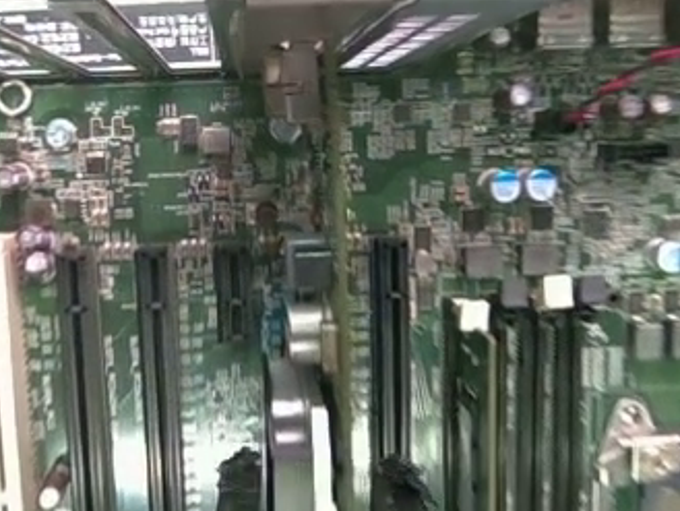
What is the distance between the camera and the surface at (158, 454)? about 21.7 cm
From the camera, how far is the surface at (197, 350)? about 21.6 cm
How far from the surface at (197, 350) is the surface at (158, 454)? about 3.0 cm
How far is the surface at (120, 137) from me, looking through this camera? about 20.7 cm
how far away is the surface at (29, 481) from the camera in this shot about 20.9 cm
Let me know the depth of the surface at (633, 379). about 23.1 cm
